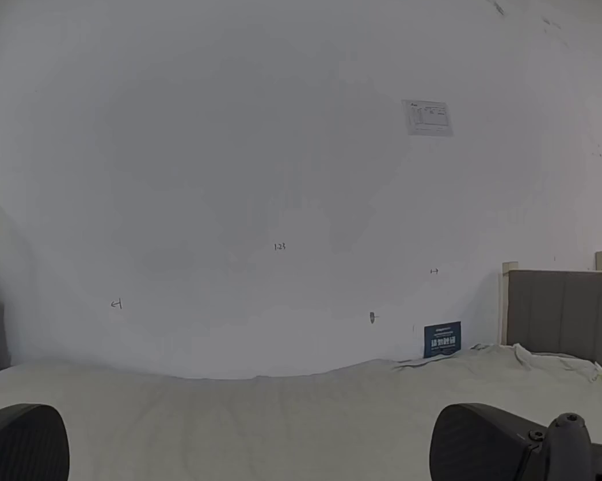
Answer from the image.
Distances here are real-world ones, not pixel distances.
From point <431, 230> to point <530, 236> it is 0.6 metres.
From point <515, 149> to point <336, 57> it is 0.9 metres.
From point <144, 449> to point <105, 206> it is 0.9 metres.
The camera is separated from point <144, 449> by 0.5 metres.
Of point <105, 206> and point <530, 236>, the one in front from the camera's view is point <105, 206>.
